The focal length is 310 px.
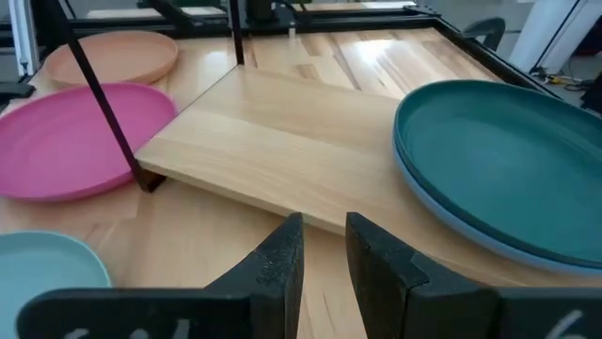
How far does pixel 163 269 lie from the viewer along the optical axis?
24.8cm

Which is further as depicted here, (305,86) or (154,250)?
(305,86)

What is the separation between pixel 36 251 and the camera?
253mm

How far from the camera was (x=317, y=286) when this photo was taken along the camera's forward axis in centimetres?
24.4

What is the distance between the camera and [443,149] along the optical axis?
0.28 meters

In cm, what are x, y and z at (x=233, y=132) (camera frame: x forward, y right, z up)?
(30.6, -6.5, 3.9)

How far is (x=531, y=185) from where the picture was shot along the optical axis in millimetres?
253

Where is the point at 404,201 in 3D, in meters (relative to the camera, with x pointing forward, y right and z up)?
(0.253, 0.088, -0.025)

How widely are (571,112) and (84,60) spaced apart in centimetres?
39.3

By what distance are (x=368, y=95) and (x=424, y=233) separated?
0.19 metres

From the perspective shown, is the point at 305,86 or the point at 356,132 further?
the point at 305,86

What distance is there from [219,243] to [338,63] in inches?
14.31

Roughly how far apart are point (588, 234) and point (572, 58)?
2.84m

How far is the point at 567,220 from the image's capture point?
22.5 cm

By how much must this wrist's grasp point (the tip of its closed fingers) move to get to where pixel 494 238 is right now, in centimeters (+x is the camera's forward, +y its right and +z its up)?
(7.5, 10.8, -2.2)

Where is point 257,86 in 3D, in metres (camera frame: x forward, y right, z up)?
(0.370, -0.050, 0.102)

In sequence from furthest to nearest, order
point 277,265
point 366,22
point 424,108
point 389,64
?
point 366,22 > point 389,64 > point 424,108 > point 277,265

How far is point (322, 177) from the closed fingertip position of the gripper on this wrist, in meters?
0.16

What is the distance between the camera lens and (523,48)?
2.15m

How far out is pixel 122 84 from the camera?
15.68 inches

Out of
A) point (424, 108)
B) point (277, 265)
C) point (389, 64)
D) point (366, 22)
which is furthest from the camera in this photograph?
point (366, 22)

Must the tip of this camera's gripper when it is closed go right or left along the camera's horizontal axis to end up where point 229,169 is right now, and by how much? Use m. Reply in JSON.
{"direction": "left", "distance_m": 0.071}

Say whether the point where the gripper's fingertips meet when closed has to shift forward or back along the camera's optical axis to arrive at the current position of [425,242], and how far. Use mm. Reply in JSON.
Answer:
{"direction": "forward", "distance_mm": 113}

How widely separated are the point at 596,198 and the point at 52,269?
43.1cm

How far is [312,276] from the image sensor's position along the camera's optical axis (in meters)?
0.25

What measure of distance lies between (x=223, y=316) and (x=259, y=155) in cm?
25.2

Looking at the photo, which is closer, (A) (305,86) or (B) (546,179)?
(B) (546,179)
